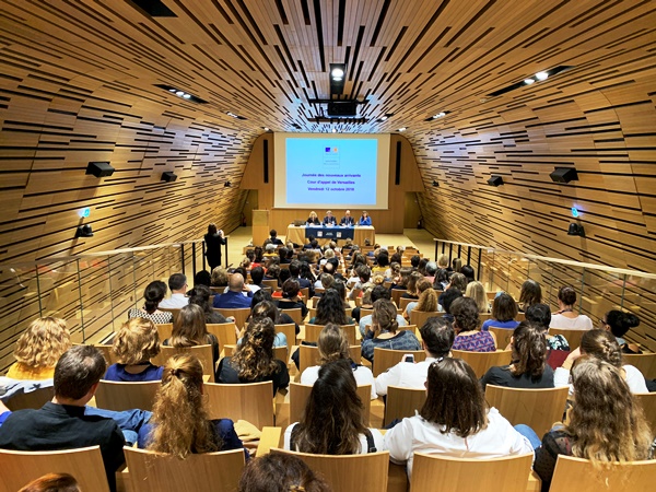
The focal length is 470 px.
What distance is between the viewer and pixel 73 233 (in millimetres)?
6754

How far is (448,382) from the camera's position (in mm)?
2023

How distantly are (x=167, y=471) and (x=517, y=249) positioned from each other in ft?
32.4

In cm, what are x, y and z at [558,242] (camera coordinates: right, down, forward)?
(397, -7, 819)

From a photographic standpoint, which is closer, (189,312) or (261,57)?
(189,312)

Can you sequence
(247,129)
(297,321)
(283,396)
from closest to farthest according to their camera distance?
1. (283,396)
2. (297,321)
3. (247,129)

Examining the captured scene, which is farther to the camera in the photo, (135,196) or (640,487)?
(135,196)

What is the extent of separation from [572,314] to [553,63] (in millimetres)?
2364

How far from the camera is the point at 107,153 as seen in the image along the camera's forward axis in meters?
6.95

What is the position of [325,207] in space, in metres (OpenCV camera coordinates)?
(-0.10, -1.42, 17.42)

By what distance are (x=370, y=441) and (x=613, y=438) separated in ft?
3.13

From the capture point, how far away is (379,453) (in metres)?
1.78

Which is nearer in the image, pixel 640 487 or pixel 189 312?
pixel 640 487

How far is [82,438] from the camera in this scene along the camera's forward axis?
1954 mm

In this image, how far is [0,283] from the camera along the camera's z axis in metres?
4.39

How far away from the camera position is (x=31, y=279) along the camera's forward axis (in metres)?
4.58

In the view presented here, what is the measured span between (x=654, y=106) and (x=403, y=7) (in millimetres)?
2868

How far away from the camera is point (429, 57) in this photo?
4672 mm

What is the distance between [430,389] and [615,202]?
17.0 ft

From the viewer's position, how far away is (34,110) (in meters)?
4.77

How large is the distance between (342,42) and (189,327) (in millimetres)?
2810

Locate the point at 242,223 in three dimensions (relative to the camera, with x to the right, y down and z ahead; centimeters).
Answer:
(-386, -101, 2134)

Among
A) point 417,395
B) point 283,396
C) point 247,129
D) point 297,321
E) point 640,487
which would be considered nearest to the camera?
point 640,487
